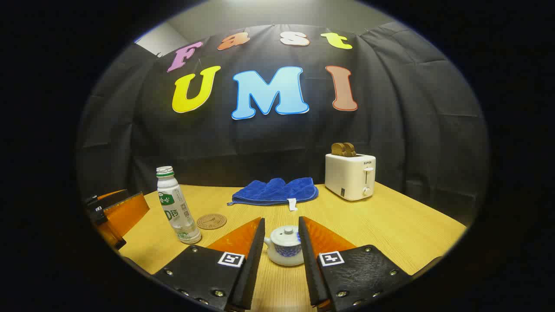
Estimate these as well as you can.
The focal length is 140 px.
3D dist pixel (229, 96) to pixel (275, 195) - 542 mm
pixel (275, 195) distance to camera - 451 mm
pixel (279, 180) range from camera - 572 mm
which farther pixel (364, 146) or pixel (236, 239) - Pixel (364, 146)
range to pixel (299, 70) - 580 mm
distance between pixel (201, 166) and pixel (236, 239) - 628 mm
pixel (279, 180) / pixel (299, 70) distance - 634 mm
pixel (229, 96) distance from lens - 572 mm
